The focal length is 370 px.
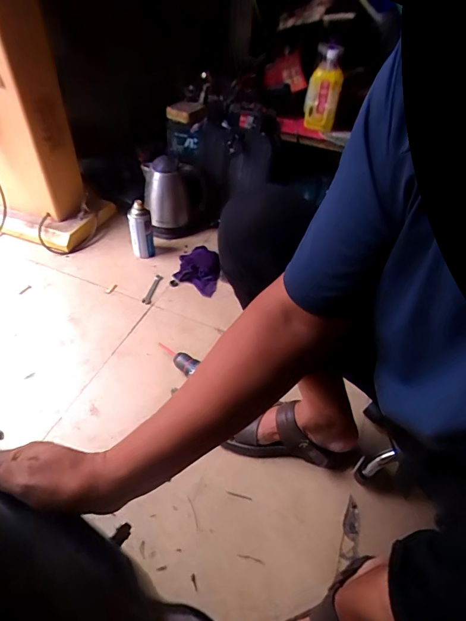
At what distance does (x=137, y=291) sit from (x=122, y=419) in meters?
0.389

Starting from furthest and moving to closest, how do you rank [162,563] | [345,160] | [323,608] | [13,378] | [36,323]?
[36,323] > [13,378] > [162,563] > [323,608] > [345,160]

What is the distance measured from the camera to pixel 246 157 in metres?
1.180

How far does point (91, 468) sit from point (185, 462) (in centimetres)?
8.8

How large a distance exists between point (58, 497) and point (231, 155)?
43.04 inches

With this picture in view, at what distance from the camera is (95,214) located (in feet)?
4.056

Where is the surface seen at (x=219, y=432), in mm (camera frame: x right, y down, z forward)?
(-14, 125, 378)

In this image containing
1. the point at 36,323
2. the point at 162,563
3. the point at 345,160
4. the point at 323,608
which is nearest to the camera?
the point at 345,160

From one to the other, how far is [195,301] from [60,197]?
766mm

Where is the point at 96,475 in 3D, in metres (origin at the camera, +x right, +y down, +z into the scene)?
(-0.123, 0.148, 0.334)

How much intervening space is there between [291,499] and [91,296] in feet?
2.355

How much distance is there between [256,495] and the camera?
70.3 centimetres

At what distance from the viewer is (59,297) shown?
101.3 cm

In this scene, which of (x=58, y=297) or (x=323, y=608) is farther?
(x=58, y=297)

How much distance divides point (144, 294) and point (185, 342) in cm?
20.4

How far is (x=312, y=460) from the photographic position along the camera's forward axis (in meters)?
0.721

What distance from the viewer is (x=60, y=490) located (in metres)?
0.322

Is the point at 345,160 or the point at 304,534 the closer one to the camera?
the point at 345,160

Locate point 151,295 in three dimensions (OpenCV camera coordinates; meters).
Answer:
(-0.229, -0.043, 1.049)

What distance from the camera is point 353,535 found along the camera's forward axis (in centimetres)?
66.8

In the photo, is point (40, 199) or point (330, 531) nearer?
point (330, 531)

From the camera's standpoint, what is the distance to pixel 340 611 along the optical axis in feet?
1.674

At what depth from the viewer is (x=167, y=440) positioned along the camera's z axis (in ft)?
1.171
